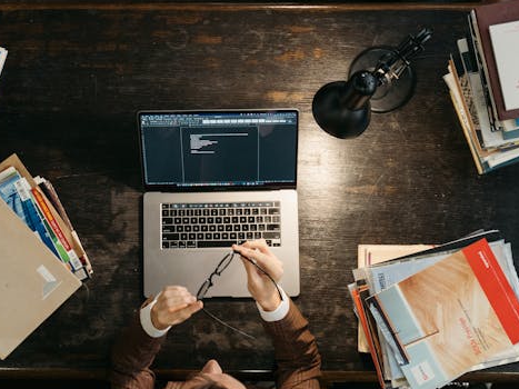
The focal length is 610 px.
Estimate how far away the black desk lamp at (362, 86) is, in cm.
145.5
